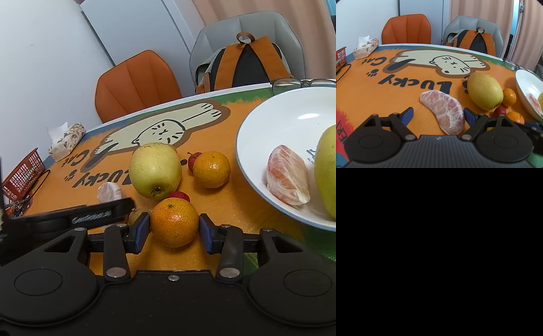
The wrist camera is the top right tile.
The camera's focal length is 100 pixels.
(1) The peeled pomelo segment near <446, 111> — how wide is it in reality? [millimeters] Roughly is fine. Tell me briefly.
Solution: Somewhere near 43 mm.
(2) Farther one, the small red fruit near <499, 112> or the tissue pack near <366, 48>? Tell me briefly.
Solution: The tissue pack.
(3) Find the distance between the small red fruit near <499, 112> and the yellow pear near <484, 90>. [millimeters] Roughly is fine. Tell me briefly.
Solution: ~52 mm
